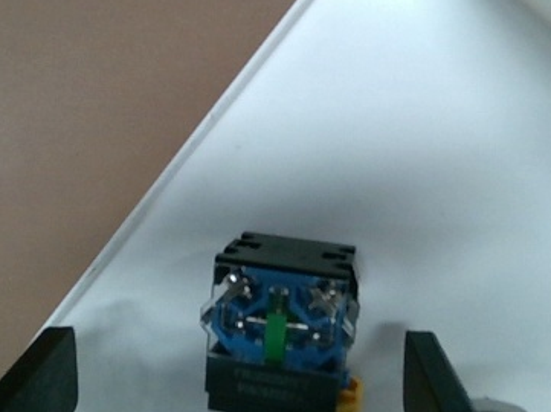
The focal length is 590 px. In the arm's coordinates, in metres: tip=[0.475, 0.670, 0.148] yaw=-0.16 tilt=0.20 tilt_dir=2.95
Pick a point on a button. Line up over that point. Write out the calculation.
Button: at (278, 353)
Where the gripper would land: (245, 348)
Offset right in the image ~ 0.014 m
Offset up in the image ~ 0.010 m
Image right, in the arm's axes = (cos(yaw), sin(yaw)) = (cos(-0.16), sin(-0.16)) = (0.987, -0.159)
Image up, in the arm's axes = (-sin(yaw), cos(yaw)) = (0.159, 0.987)
Move = offset right * image right + offset up * image up = 0.014 * (0.987, -0.159) + 0.010 * (0.159, 0.987) = (0.015, 0.008) m
Goal = tip + move = (0.475, 0.670) + (0.015, 0.008) = (0.490, 0.678) m
Distance to move = sqrt(0.015**2 + 0.008**2) = 0.017 m
Lined up before moving (within 0.02 m)? 0.017 < 0.02, so yes
